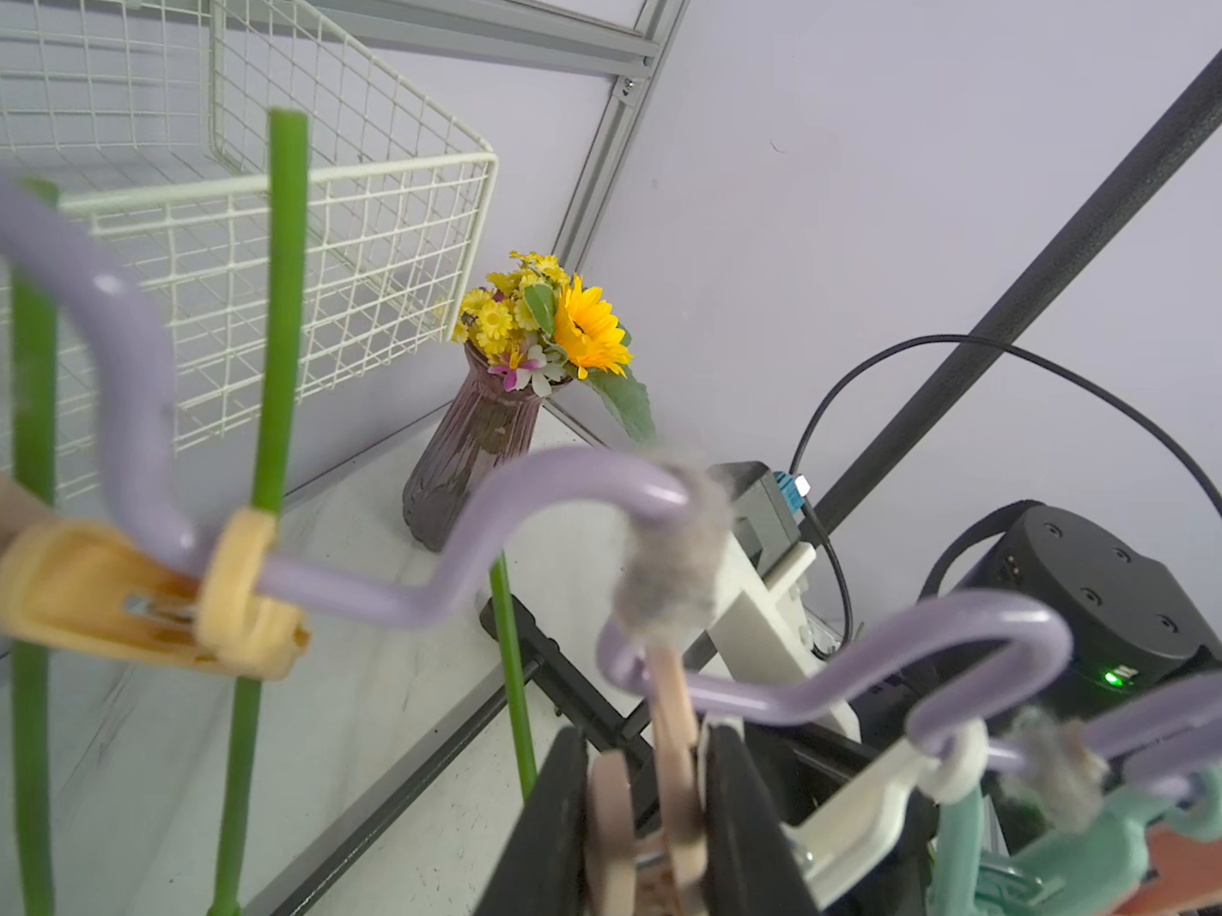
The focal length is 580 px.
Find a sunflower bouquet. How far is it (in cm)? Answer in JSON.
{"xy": [547, 335], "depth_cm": 38.7}
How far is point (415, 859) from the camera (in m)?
0.382
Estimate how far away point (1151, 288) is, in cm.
50.4
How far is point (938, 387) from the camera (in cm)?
26.4
